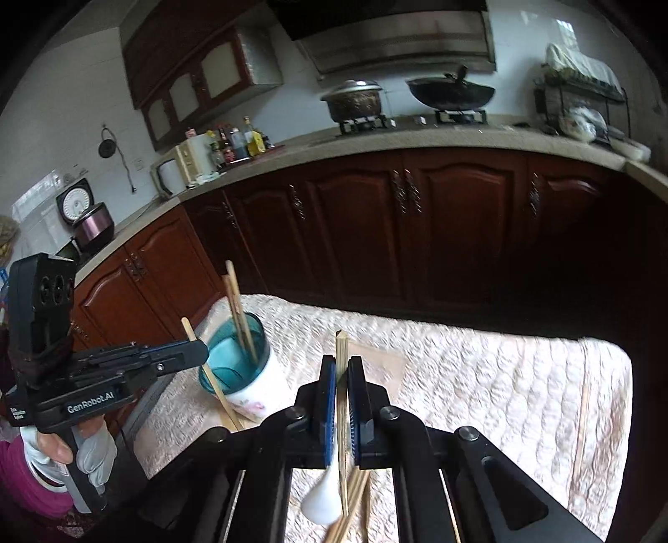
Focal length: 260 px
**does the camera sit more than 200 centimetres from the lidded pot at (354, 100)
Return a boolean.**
false

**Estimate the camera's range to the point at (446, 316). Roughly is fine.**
Close to 102 centimetres.

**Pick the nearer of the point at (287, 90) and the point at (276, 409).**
I'd say the point at (276, 409).

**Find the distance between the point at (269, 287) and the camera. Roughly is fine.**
136 centimetres, roughly.

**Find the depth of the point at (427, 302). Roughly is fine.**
About 101 centimetres from the camera.

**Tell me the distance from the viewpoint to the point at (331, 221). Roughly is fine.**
Depth: 94 centimetres.

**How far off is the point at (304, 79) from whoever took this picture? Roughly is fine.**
Close to 101 centimetres.

